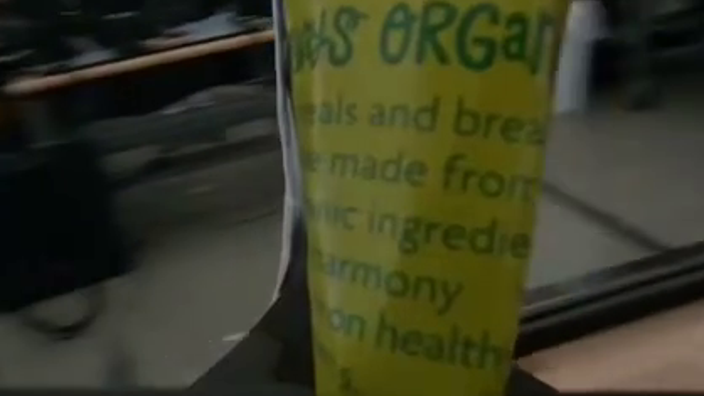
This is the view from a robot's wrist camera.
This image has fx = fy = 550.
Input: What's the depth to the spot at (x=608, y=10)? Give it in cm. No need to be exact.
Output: 364 cm
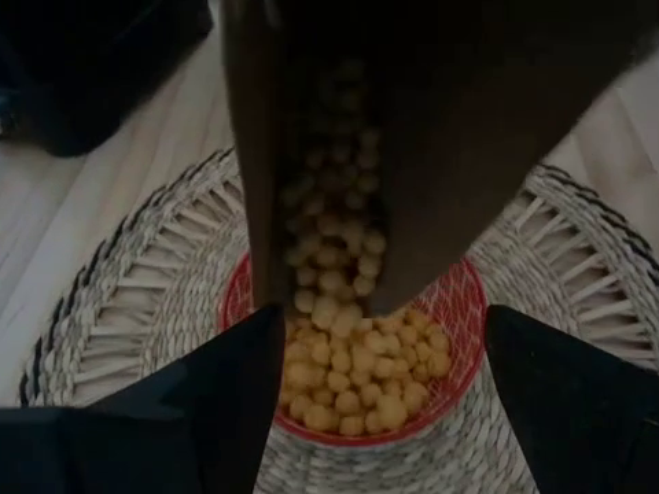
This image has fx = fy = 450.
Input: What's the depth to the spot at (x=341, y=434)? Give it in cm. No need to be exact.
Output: 18 cm
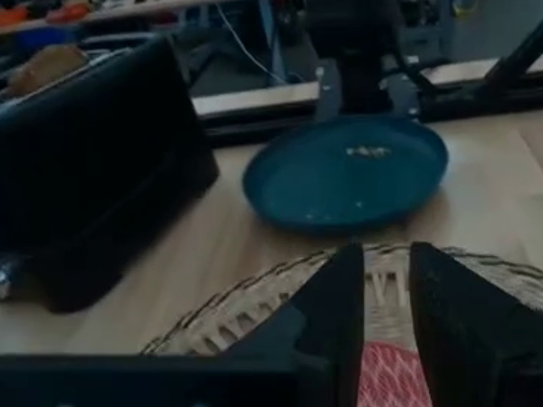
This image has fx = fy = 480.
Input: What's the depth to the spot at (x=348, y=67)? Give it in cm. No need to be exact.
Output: 54 cm
